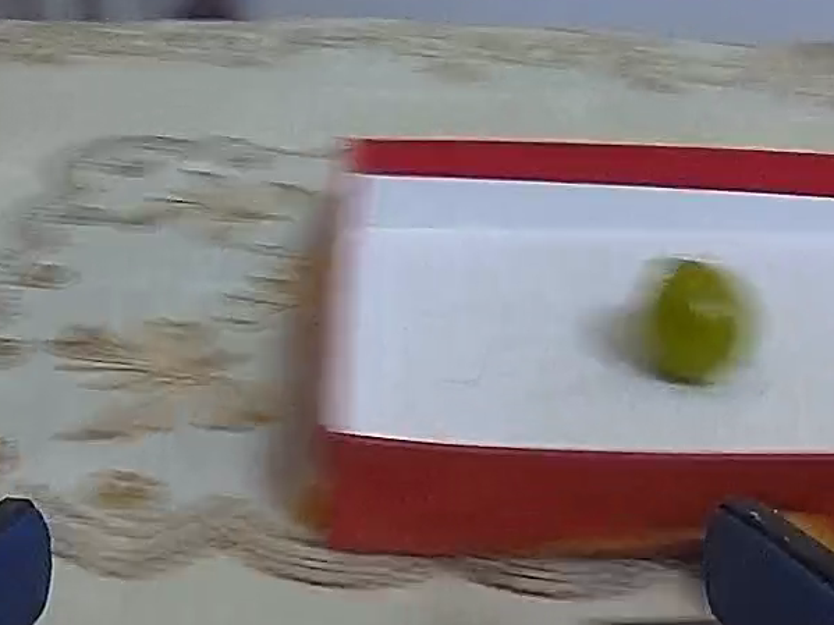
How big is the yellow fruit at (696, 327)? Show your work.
True size ≈ 3.6 cm
Opposite edges: (680, 382), (716, 266)
Apparent size = √((716 - 680)² + (382 - 266)²) = 121 px
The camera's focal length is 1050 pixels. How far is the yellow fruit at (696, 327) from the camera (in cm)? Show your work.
Distance from the camera = focal length × true size / apparent size = 1050 × 3.6 / 121 = 31.2 cm
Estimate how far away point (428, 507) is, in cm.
23.1
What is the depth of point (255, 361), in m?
0.31
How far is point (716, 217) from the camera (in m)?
0.40
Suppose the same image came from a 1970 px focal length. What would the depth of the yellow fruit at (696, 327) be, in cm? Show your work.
Distance from the camera = focal length × true size / apparent size = 1970 × 3.6 / 121 = 58.6 cm
